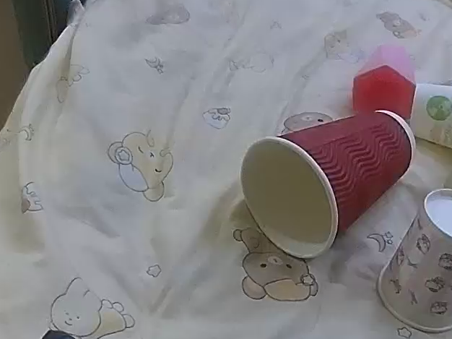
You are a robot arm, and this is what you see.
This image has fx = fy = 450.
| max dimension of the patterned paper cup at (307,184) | 130mm |
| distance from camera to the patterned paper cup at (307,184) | 280mm |
